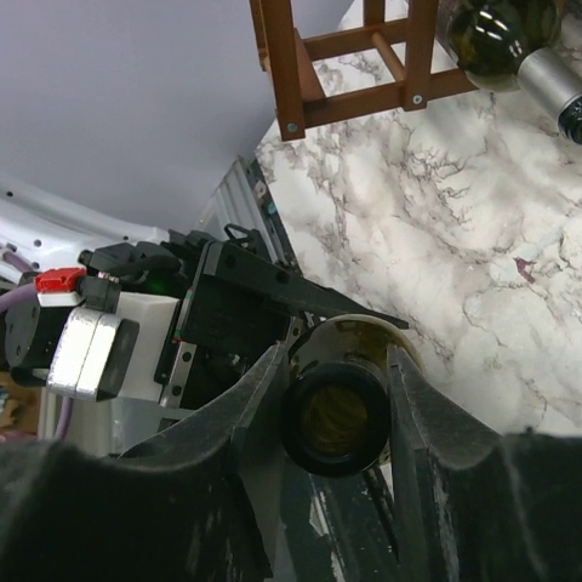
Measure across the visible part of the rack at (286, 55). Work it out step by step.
Real span ~ 12.6 cm
Opposite edges: (267, 71), (434, 30)
Span in pixels = sqrt((434 - 267)**2 + (71 - 30)**2) = 172 px
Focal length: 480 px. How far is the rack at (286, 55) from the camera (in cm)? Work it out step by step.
Depth = focal length * real span / span in pixels = 480 * 12.6 / 172 = 35.2 cm
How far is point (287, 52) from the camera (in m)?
0.330
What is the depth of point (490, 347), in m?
0.377
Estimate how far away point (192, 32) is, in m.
0.666
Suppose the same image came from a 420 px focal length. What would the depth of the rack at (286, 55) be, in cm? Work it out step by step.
Depth = focal length * real span / span in pixels = 420 * 12.6 / 172 = 30.8 cm
